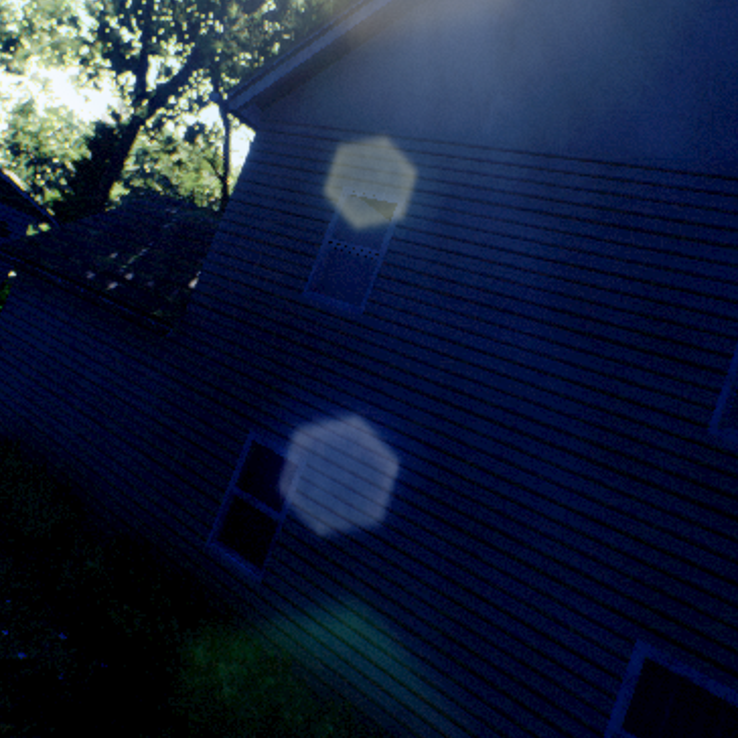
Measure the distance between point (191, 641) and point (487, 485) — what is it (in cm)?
349

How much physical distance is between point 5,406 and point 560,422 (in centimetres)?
1000

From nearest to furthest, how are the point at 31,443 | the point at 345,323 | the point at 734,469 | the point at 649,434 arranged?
the point at 734,469 → the point at 649,434 → the point at 345,323 → the point at 31,443

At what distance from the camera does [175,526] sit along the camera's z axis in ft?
29.7

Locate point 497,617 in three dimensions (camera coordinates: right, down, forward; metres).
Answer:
(1.25, 2.39, 6.62)

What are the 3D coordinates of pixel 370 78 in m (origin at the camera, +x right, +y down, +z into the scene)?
(0.02, -4.07, 8.72)

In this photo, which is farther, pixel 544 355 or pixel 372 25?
pixel 372 25

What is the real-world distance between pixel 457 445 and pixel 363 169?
12.7 feet

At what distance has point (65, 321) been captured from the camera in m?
11.3

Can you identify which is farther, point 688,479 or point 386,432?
point 386,432

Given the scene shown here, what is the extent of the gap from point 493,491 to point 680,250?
3021mm

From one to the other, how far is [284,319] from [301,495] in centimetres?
232

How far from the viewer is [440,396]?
734 centimetres

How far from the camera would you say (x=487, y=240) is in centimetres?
736

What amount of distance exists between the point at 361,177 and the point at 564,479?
460 cm

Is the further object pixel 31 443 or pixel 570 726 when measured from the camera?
pixel 31 443

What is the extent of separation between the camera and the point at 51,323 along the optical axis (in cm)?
1156

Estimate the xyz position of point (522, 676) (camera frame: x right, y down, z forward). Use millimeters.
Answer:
(1431, 2849, 6418)

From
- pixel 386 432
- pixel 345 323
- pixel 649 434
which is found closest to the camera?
pixel 649 434

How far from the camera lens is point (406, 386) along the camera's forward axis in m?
7.58

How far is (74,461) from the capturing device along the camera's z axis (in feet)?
34.4

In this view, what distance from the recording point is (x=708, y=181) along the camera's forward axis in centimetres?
624

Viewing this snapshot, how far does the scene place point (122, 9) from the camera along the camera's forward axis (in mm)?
24043
